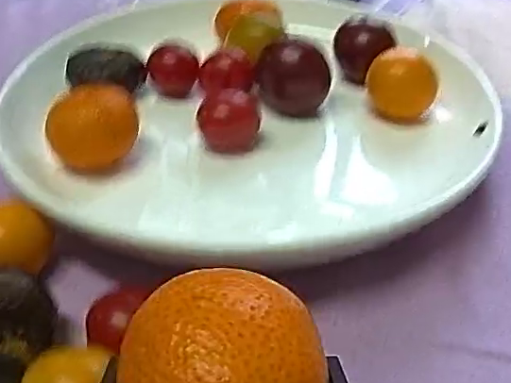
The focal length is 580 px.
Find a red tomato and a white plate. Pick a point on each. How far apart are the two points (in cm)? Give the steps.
Red tomato: pixel (230, 113), depth ≈ 27.0 cm
White plate: pixel (330, 186), depth ≈ 26.3 cm
Difference across the image ≈ 5.7 cm
Depth difference = 27.0 − 26.3 = 0.7 cm
Straight-line distance = √(difference across the image² + depth difference²) = √(5.7² + 0.7²) = 5.7 cm
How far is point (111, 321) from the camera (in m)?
0.190
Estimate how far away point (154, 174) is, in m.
0.274
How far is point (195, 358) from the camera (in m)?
0.093
